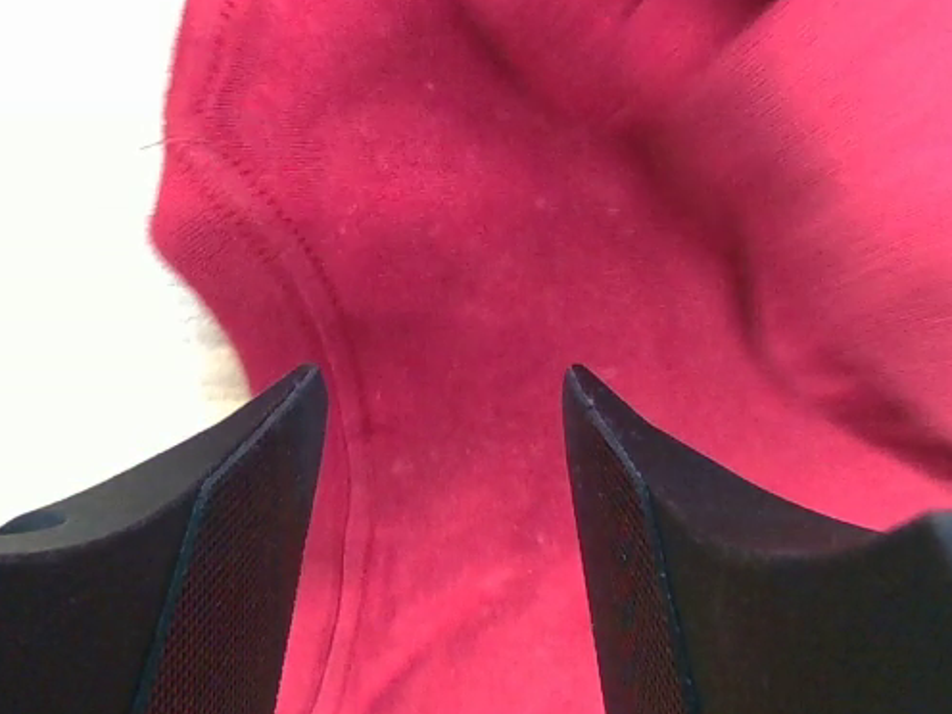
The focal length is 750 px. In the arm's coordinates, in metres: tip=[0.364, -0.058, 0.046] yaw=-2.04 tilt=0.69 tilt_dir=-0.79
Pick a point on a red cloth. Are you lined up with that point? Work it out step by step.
Red cloth: pixel (434, 196)
Spot straight below the gripper: (411, 337)
Gap right in the image ≈ 0.006 m
Gap up in the image ≈ 0.033 m
Image right, in the arm's axes = (cos(yaw), sin(yaw)) = (cos(-2.04), sin(-2.04)) = (-0.452, -0.892)
Image up, in the arm's axes = (-sin(yaw), cos(yaw)) = (0.892, -0.452)
Move = gap right * image right + gap up * image up = 0.006 * (-0.452, -0.892) + 0.033 * (0.892, -0.452) = (0.027, -0.020) m
Goal = tip + move = (0.364, -0.058) + (0.027, -0.020) = (0.391, -0.078) m
Length of the move = sqrt(0.027^2 + (-0.020)^2) = 0.034 m
Lined up (within 0.02 m)? 0.034 >= 0.02, so no
